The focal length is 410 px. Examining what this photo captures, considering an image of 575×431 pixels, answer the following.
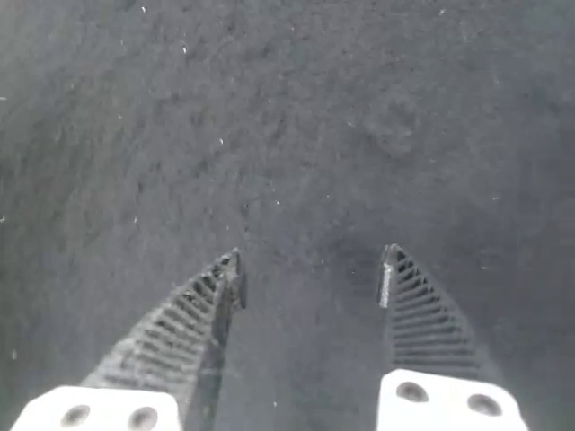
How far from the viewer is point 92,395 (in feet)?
0.25

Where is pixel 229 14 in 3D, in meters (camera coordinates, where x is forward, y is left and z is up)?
(0.191, 0.025, 0.091)

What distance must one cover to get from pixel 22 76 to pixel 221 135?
9.7cm

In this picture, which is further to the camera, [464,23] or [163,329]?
[464,23]

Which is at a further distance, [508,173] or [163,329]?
[508,173]

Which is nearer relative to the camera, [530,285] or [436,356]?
[436,356]

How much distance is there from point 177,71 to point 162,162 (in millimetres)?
43

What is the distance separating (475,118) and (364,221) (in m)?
0.07

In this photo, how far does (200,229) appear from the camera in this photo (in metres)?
0.18

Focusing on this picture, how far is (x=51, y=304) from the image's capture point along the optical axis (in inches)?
7.24

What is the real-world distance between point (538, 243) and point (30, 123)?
23.6 cm

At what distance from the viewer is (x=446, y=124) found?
18.7cm

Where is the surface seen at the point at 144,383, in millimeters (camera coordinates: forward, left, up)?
(81, 27, -34)

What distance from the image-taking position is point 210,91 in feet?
0.62

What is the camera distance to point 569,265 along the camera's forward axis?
7.15 inches

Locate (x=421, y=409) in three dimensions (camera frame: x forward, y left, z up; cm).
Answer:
(7.2, -2.4, -3.5)

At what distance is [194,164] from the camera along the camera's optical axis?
187 millimetres

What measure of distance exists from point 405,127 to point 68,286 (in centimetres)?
16.9

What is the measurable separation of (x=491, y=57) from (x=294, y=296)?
14.2 cm

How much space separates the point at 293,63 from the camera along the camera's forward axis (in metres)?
0.19

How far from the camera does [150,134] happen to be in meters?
0.19
